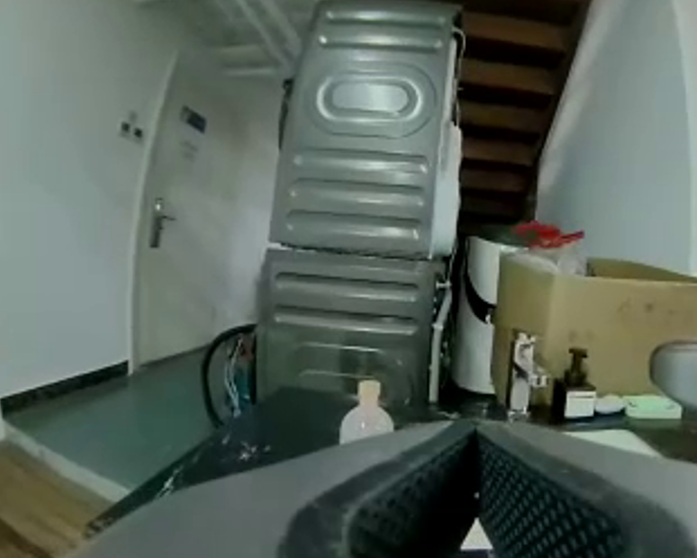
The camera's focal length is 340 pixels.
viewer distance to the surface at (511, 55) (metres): 1.511
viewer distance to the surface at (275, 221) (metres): 1.015
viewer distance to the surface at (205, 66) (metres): 2.440
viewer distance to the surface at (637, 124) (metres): 0.939
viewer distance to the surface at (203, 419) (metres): 1.836
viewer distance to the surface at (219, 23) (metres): 2.225
